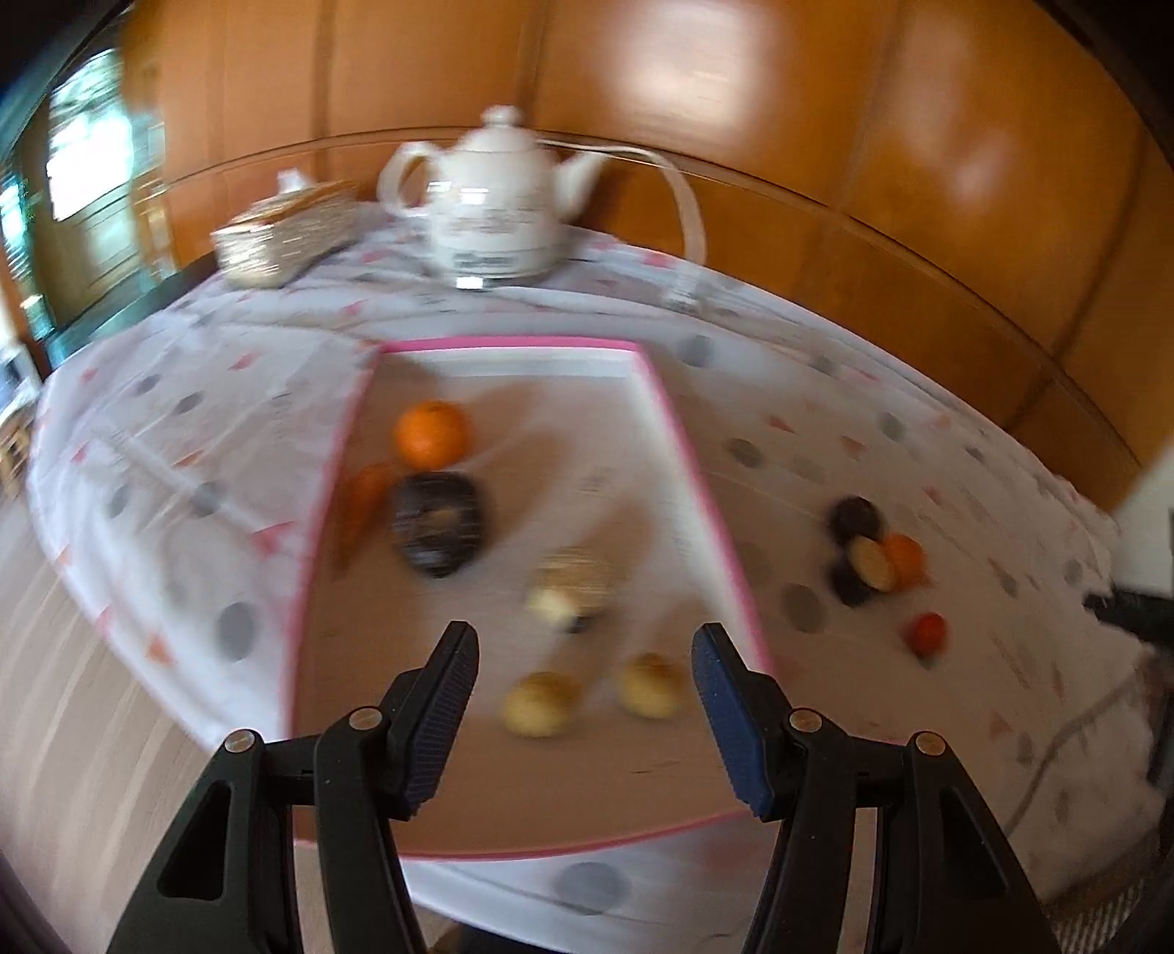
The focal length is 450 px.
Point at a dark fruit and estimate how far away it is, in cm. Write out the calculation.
Pixel: (438, 525)
Edges: (438, 472), (438, 577)
Apparent size = 577 − 472 = 105 px
Real size ≈ 4.8 cm
Distance = focal length × real size / apparent size = 450 × 4.8 / 105 = 20.6 cm
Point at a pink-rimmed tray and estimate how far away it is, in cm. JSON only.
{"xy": [580, 455], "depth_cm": 27.1}
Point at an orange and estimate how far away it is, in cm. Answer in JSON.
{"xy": [430, 435], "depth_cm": 22.8}
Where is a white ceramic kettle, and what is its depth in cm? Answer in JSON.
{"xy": [499, 200], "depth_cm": 34.7}
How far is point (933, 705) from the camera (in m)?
0.195
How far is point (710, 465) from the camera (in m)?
0.285
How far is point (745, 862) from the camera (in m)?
0.140
